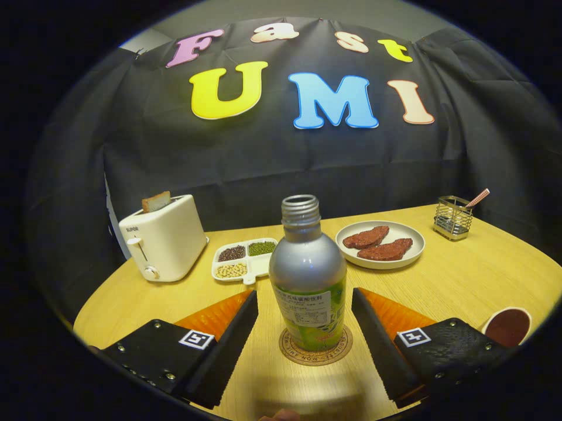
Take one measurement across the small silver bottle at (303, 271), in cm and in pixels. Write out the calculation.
Physical size ≈ 5.0 cm
Endpoints: (269, 271), (345, 273)
Size in pixels = √((345 − 269)² + (273 − 271)²) = 76 px
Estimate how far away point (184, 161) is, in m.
0.536
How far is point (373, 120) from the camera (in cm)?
61.3
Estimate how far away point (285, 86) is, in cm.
52.4
